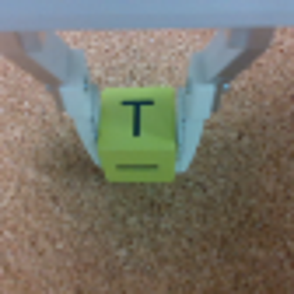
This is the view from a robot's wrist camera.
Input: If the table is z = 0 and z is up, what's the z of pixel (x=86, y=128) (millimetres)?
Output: Roughly 35 mm.
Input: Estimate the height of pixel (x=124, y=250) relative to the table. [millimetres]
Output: Roughly 0 mm.
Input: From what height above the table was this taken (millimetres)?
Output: Roughly 171 mm.
